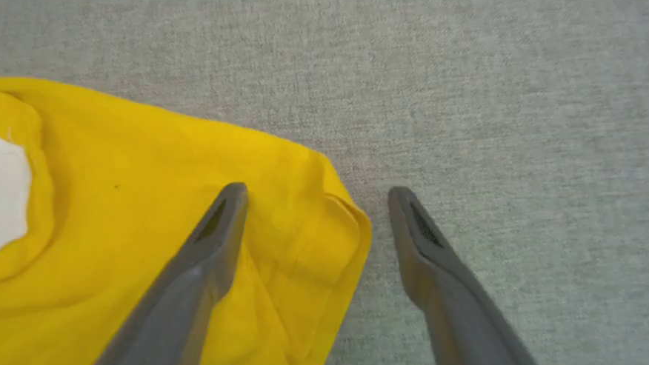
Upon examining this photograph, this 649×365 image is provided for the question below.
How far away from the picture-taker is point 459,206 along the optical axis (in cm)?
10.8

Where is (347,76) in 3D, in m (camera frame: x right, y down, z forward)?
(0.007, -0.034, 0.115)

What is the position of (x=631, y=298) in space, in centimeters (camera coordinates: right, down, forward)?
(8.5, 3.2, 10.4)

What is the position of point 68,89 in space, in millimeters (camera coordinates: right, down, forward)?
(-84, -31, 114)

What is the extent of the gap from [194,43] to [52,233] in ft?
0.249

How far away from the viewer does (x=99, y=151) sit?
0.113 meters

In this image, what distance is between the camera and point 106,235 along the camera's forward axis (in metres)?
0.109

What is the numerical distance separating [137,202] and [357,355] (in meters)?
0.079

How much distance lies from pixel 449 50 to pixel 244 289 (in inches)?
3.77

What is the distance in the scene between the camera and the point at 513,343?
65 millimetres

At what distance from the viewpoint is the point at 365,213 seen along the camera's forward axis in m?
0.108

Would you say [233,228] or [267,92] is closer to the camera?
[233,228]

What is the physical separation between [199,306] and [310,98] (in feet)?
0.225

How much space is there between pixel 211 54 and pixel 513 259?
0.112 m

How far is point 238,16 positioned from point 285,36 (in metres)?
0.019

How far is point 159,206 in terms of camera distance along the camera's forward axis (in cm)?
11.1

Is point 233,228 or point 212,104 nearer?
point 233,228

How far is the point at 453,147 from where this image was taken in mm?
110

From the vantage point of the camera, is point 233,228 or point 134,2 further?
point 134,2

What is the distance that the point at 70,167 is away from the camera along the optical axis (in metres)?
0.112

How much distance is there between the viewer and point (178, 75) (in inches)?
4.64
